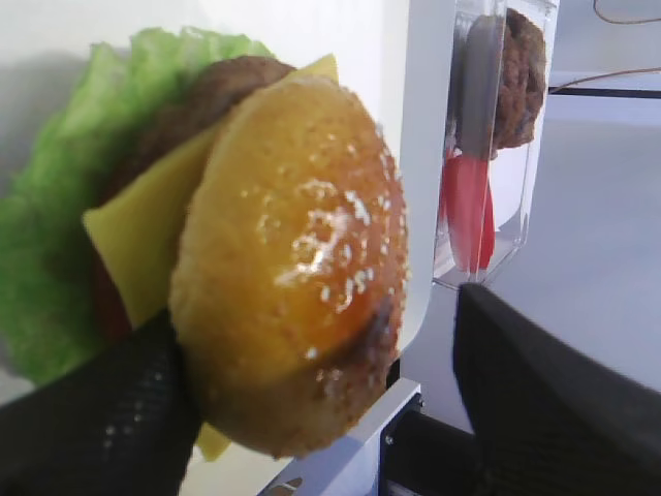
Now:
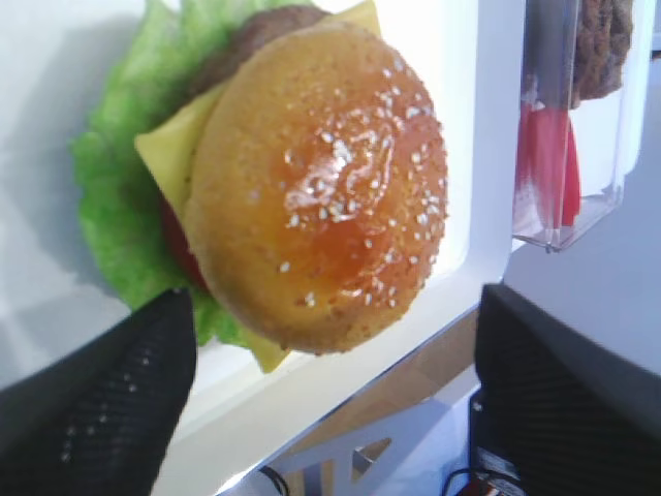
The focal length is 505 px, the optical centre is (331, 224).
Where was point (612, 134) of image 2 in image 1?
[518, 181]
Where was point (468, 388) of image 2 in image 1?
[381, 422]
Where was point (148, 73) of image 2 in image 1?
[86, 125]
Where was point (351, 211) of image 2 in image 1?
moved
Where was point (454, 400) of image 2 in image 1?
[367, 436]
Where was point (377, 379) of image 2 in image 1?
hidden
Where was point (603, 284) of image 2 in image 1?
hidden
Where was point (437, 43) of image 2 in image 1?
[372, 91]
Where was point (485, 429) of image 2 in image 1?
[396, 462]
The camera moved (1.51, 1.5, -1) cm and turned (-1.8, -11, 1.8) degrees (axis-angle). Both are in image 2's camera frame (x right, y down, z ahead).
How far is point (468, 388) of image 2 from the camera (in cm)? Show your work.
In image 1: (381, 422)
Lens distortion: small
Without the rotation = (381, 422) rotated by (1.8, 11, -1.8) degrees = (487, 408)
Disparity in y = 408 - 388 = 20 px
Pixels from centre = 408 - 224 = 184 px
Depth = (focal length * move down - pixels from centre * move ahead) / disparity = (505 * 1.5 - 184 * (-1)) / 20 = (757.5 - (-184)) / 20 = 941.5 / 20 = 47.1 cm
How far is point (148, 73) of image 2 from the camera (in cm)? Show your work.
In image 1: (86, 125)
Lens distortion: small
Without the rotation = (86, 125) rotated by (1.8, 11, -1.8) degrees = (193, 122)
Disparity in y = 122 - 73 = 49 px
Pixels from centre = 122 - 224 = -102 px
Depth = (focal length * move down - pixels from centre * move ahead) / disparity = (505 * 1.5 - (-102) * (-1)) / 49 = (757.5 - 102) / 49 = 655.5 / 49 = 13.4 cm
